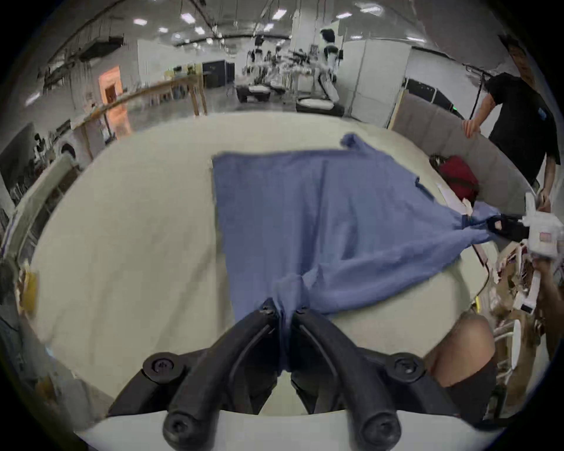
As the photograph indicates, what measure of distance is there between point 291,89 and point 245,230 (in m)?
4.87

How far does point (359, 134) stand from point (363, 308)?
81.0cm

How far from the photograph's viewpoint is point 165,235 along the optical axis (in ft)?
0.79

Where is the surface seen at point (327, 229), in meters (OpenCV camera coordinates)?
(0.072, 0.006, 0.258)

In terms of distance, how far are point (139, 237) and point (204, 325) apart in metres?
0.20

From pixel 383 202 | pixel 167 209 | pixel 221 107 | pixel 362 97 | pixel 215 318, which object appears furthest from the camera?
pixel 221 107

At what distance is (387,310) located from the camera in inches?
7.56

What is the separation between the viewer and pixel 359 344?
0.16m

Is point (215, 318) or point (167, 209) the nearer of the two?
point (215, 318)

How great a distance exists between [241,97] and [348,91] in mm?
2213

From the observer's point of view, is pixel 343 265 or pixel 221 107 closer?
pixel 343 265

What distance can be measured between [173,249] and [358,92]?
367.2 centimetres

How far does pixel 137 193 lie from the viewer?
305mm

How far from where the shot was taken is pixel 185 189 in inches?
12.50

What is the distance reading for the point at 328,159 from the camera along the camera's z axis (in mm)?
432

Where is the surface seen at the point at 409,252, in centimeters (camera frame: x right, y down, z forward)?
(22.0, 4.5, 23.1)

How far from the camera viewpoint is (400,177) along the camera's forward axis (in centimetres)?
41.8

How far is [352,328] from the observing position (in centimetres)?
17.8

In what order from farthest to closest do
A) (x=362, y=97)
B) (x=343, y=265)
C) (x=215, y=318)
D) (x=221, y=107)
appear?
(x=221, y=107)
(x=362, y=97)
(x=343, y=265)
(x=215, y=318)

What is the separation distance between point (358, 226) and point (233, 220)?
0.21 metres

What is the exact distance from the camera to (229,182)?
0.33 metres

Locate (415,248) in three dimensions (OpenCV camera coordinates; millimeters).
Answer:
(234, 39, 232)

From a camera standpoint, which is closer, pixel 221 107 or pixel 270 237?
pixel 270 237
